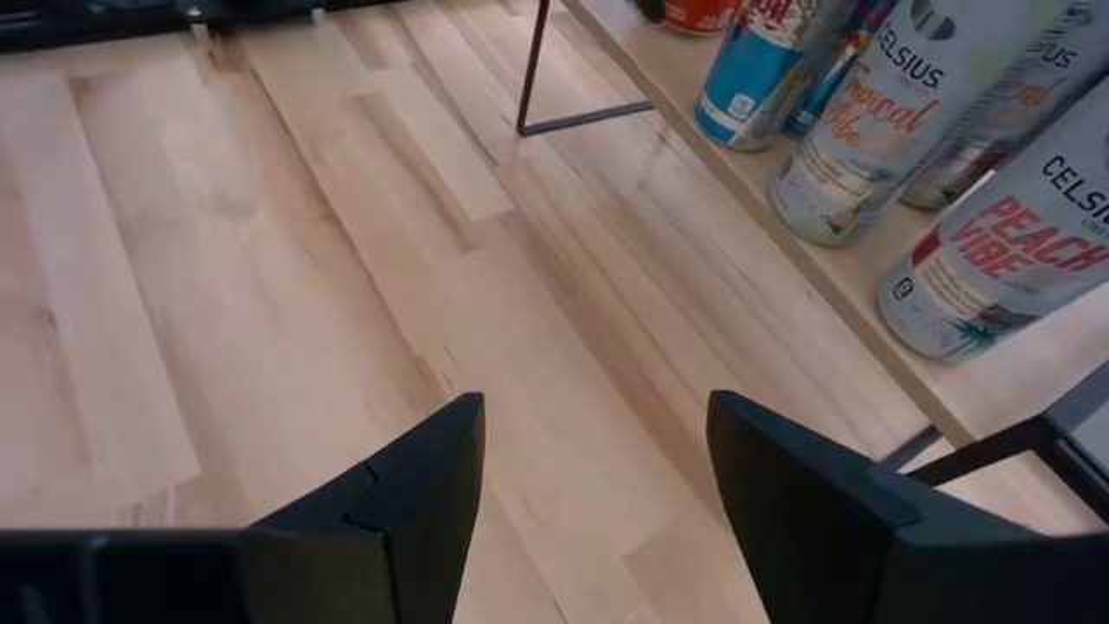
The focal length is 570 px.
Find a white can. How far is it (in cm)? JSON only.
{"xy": [1011, 259], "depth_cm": 22.1}
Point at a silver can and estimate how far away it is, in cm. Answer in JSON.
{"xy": [1057, 78], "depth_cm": 23.9}
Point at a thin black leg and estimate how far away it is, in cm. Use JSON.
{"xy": [541, 127], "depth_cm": 53.4}
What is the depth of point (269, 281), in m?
0.391
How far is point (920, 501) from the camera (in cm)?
6.4
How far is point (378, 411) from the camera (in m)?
0.356
